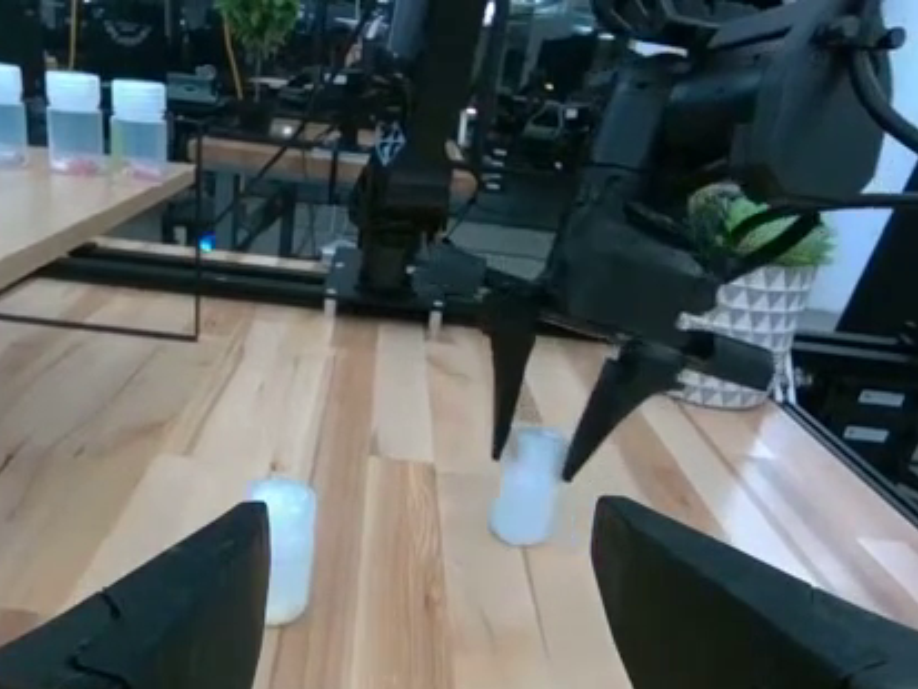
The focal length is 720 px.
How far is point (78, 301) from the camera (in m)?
0.688
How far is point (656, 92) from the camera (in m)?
0.326
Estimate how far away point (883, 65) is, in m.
0.278
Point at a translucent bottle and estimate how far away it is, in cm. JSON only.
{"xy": [74, 87], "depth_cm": 42.7}
